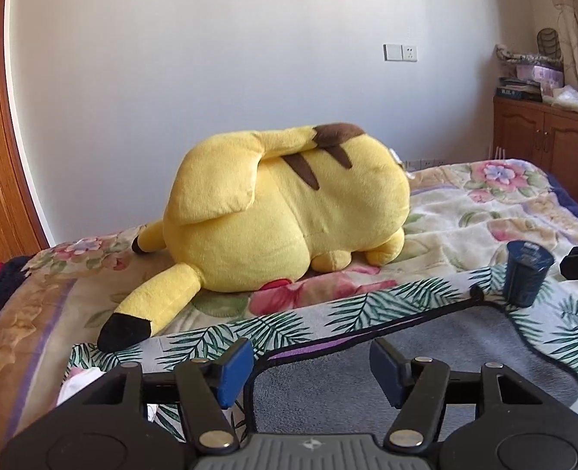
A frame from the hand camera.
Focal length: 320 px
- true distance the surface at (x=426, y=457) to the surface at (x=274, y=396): 23.5 cm
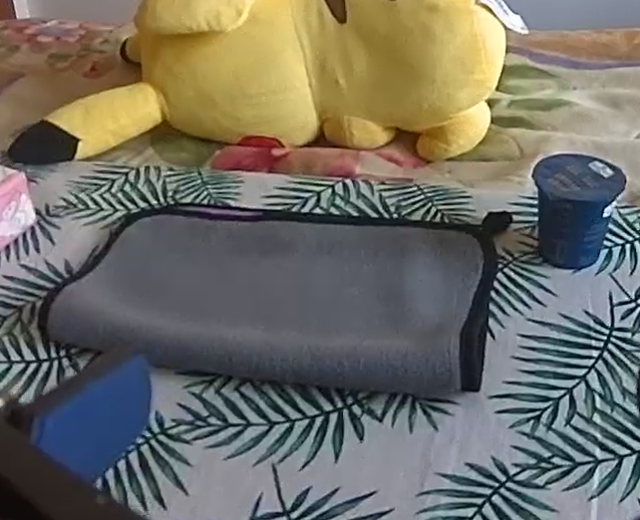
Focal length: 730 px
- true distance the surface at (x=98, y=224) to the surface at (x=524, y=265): 34.9 cm
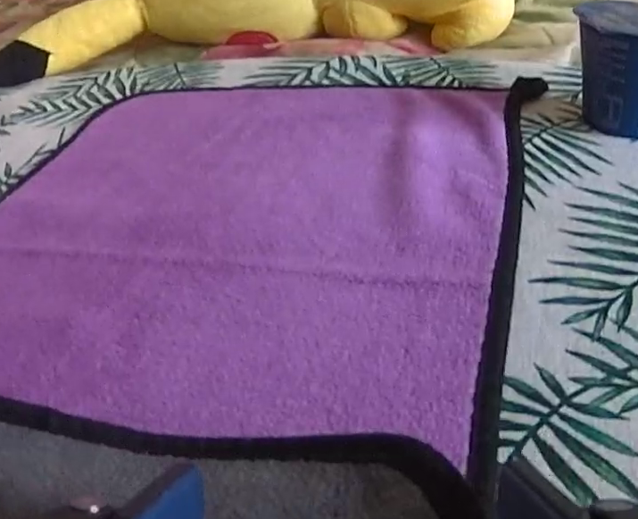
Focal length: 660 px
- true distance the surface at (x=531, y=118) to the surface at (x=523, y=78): 4.5 cm
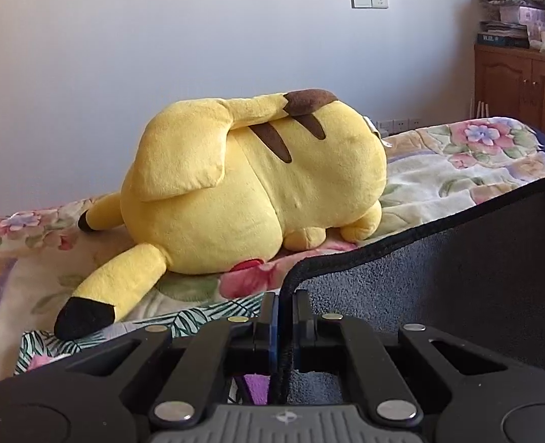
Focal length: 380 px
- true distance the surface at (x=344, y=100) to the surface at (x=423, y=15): 56.4 cm
